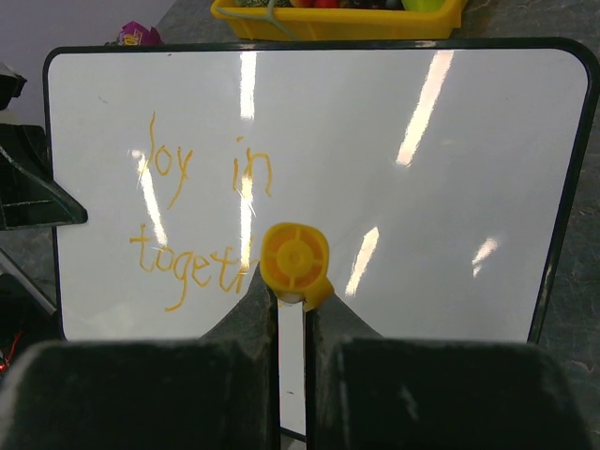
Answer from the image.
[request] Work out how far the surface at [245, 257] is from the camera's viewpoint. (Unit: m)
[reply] 0.284 meters.
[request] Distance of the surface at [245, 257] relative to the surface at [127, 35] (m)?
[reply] 0.517 meters.
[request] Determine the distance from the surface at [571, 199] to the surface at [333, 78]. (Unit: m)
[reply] 0.157 meters.
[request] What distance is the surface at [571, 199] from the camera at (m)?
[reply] 0.202 meters.
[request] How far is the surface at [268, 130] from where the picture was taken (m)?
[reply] 0.261 meters.
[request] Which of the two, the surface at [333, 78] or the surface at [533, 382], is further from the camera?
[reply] The surface at [333, 78].
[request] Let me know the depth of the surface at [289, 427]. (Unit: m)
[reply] 0.286 meters.
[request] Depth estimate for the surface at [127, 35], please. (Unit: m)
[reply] 0.595 meters.
